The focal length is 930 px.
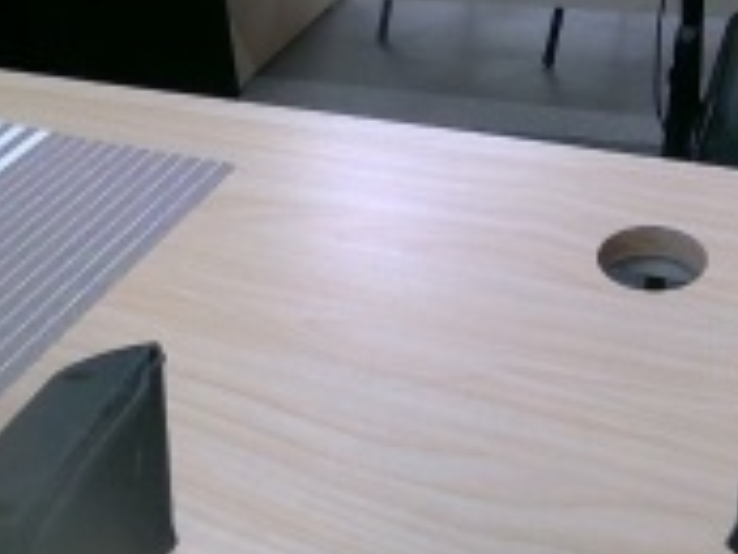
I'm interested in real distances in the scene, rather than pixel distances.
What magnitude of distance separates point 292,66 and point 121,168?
1.632 meters

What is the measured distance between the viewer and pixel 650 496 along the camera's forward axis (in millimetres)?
330

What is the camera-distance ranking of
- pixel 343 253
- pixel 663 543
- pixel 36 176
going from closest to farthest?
pixel 663 543
pixel 343 253
pixel 36 176

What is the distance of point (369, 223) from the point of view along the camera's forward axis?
48.9 centimetres

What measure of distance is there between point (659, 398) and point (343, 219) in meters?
0.199

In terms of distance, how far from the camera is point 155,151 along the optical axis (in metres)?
0.583

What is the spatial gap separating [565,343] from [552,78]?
1.626m

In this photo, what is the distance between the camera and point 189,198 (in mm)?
533

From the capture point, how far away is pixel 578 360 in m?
0.389

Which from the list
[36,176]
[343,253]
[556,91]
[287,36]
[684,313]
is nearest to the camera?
[684,313]

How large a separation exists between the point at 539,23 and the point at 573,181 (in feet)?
5.694

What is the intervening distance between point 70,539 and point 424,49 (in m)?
2.122

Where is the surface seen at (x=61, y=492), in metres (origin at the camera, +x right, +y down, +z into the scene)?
(-0.024, 0.017, 0.071)

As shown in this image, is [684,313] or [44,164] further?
[44,164]

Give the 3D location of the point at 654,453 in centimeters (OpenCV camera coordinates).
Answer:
(10.8, 6.7, 34.5)

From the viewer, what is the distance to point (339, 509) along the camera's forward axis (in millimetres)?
345

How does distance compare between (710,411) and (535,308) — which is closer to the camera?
(710,411)

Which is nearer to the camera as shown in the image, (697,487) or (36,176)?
(697,487)

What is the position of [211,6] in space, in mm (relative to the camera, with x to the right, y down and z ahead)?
(-253, -433, 1528)

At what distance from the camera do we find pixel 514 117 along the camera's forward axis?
1.846m

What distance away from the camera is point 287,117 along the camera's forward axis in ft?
1.941

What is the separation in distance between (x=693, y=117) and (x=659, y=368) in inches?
25.18

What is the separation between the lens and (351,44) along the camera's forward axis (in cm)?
219.6
